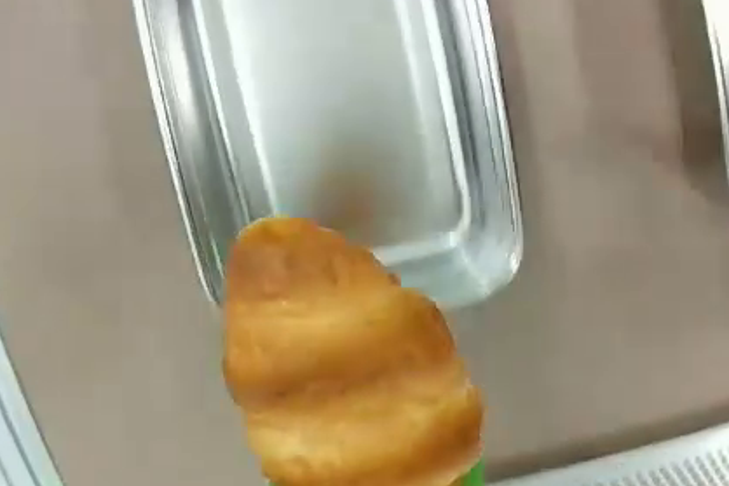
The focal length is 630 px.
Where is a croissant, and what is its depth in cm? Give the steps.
Location: (347, 380)
Endpoints: (274, 482), (480, 421)
Size in the image = √((480 − 274)² + (482 − 421)²) = 215 px
Real size ≈ 4.1 cm
Depth = focal length × real size / size in the image = 630 × 4.1 / 215 = 12.0 cm
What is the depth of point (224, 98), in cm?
26.6
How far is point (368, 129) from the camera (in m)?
0.276
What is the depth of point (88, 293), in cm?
29.7
